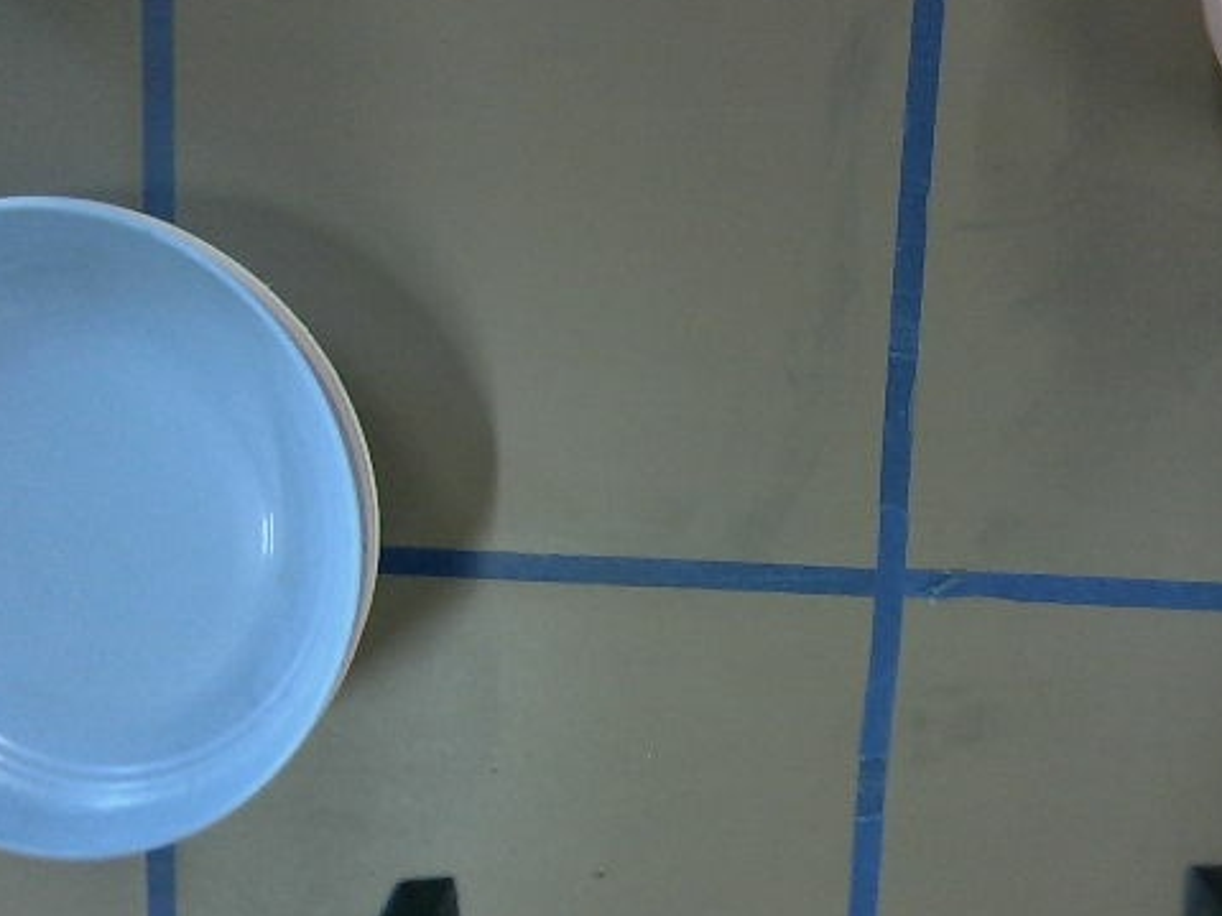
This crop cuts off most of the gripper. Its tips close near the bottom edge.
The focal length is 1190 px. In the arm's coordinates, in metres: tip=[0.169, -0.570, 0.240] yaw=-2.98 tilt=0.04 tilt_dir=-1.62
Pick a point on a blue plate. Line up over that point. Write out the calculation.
Blue plate: pixel (141, 496)
Going straight down, the gripper lands at: (759, 592)
Gap right in the picture: about -0.203 m
Gap up in the picture: about 0.038 m
Picture right, in the arm's axes = (cos(yaw), sin(yaw)) = (cos(-2.98), sin(-2.98)) = (-0.987, -0.161)
Picture up, in the arm's axes = (-sin(yaw), cos(yaw)) = (0.161, -0.987)
Move = gap right * picture right + gap up * picture up = -0.203 * (-0.987, -0.161) + 0.038 * (0.161, -0.987) = (0.206, -0.005) m
Goal = tip + move = (0.169, -0.570) + (0.206, -0.005) = (0.375, -0.575) m
Length of the move = sqrt(0.206^2 + (-0.005)^2) = 0.206 m
Lined up before the move (within 0.02 m)? 0.206 >= 0.02, so no
